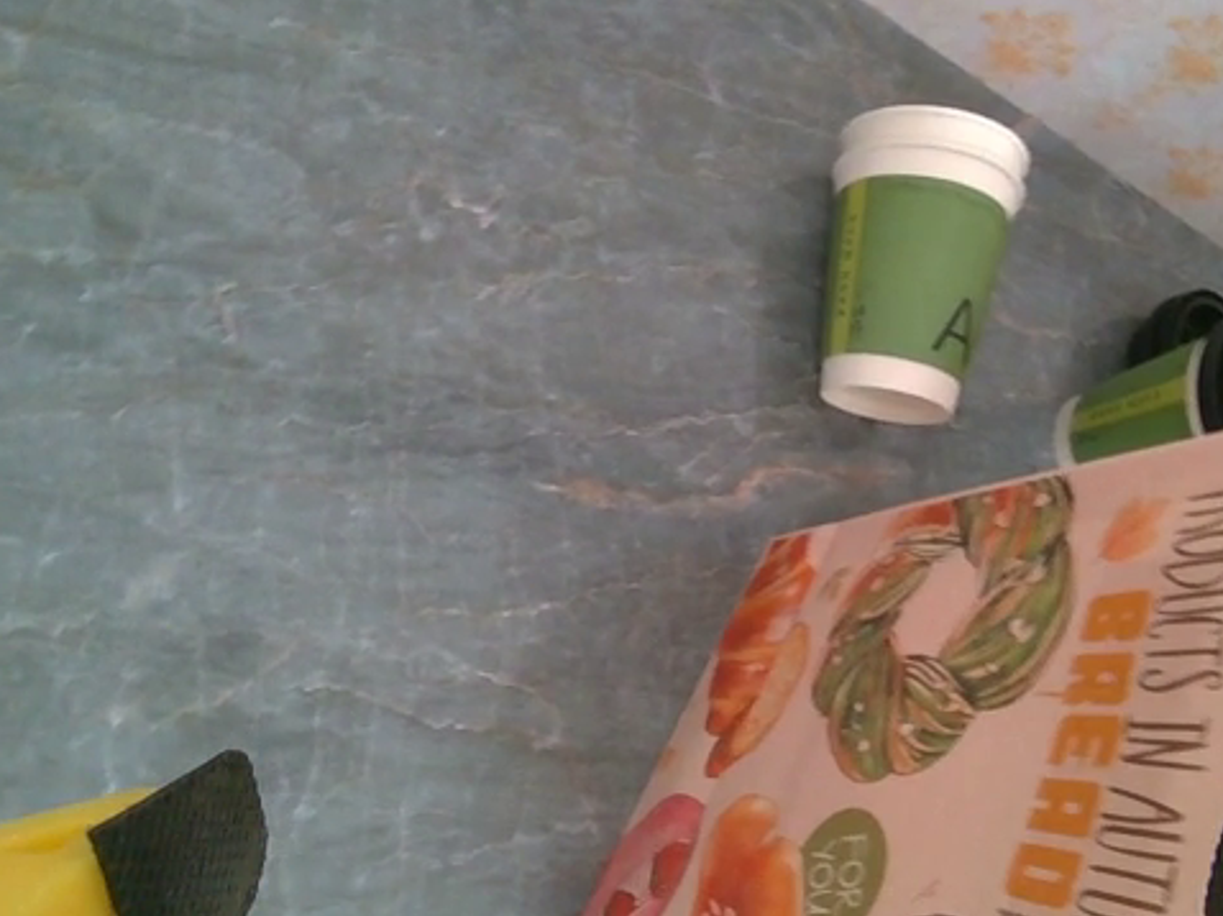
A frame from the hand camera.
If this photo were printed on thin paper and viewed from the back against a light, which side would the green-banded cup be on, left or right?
left
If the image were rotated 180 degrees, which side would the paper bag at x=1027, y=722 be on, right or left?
left
